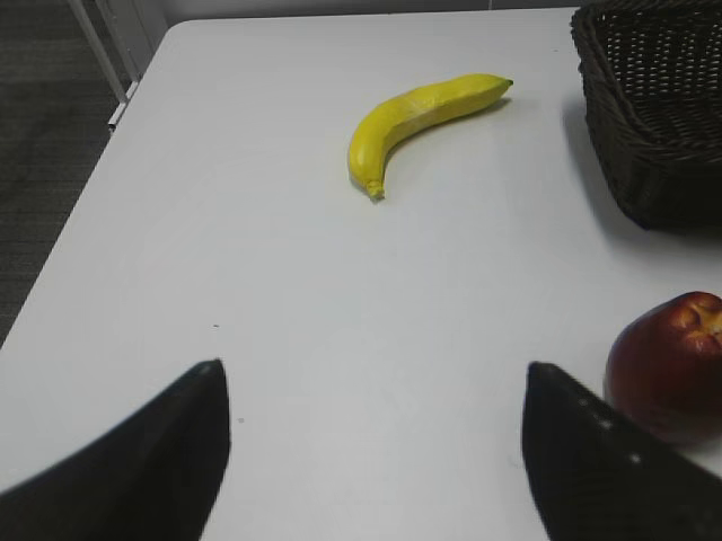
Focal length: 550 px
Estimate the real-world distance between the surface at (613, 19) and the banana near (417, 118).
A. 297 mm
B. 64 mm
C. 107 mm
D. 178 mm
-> D.
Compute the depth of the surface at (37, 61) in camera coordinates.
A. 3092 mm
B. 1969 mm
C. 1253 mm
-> B.
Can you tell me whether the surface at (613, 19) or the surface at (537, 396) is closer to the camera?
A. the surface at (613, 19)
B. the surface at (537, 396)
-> B.
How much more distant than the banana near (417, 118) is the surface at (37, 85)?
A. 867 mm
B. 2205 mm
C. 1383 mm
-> C.
